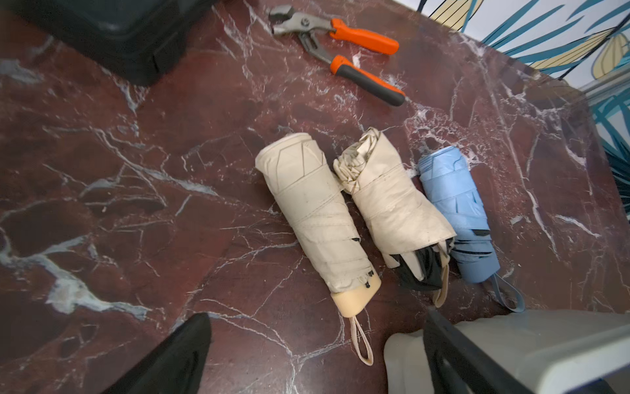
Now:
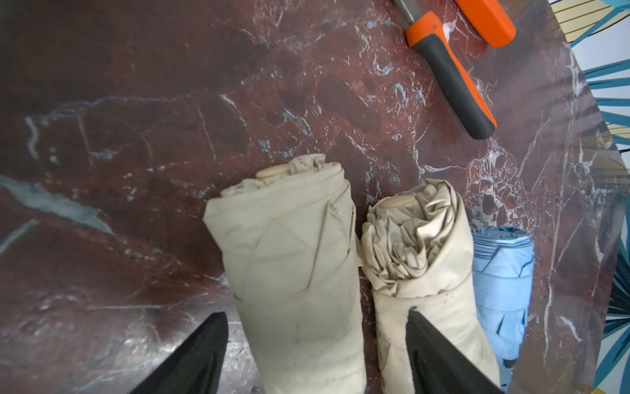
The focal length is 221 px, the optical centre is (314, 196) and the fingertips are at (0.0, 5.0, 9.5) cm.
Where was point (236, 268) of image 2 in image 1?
[273, 176]
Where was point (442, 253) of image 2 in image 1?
[372, 155]
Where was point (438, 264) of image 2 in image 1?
[371, 160]
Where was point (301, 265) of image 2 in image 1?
[298, 166]
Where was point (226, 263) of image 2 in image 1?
[269, 178]
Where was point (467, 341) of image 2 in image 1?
[407, 197]
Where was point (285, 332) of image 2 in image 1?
[299, 198]
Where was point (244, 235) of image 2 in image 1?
[270, 158]
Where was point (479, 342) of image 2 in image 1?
[417, 198]
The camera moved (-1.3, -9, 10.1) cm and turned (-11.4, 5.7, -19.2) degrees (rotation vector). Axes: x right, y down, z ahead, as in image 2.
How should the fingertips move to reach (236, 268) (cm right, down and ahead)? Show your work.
In image 1: (273, 176)
Lens distortion: small
Corrected for the turn = (273, 176) rotated by (11.4, -5.7, 19.2) degrees = (265, 113)
Parallax in y = 113 - 268 = -155 px
Pixels from centre = 113 - 196 = -83 px
Depth = (focal length * move down - pixels from centre * move ahead) / parallax = (221 * (-9) - (-83) * 10.1) / (-155) = (-1989 - (-838.3)) / (-155) = -1150.7 / (-155) = 7.4 cm
Right of the camera = (x - centre x) * depth / focal length = (236 - 314) * 7.4 / 221 = -2.6 cm
Down from the camera = (y - centre y) * depth / focal length = (268 - 196) * 7.4 / 221 = 2.4 cm
From the fingertips = (right, down, depth) - fingertips = (-2.6, 2.4, 7.4) - (0.0, 5.0, 9.5) = (-2.6, -2.6, -2.1) cm
Would the fingertips close on that exact spot? no
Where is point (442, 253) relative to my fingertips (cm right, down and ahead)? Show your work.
In image 1: (372, 155)
Lens distortion: small
Corrected for the turn = (372, 155) rotated by (11.4, -5.7, 19.2) degrees = (369, 128)
Parallax in y = 128 - 253 = -125 px
Pixels from centre = 128 - 196 = -68 px
Depth = (focal length * move down - pixels from centre * move ahead) / parallax = (221 * (-9) - (-68) * 10.1) / (-125) = (-1989 - (-686.8)) / (-125) = -1302.2 / (-125) = 10.4 cm
Right of the camera: about 6.0 cm
Down from the camera: about 2.5 cm
From the fingertips = (right, down, depth) - fingertips = (6.0, 2.5, 10.4) - (0.0, 5.0, 9.5) = (6.0, -2.5, 0.9) cm
Would the fingertips close on that exact spot? no
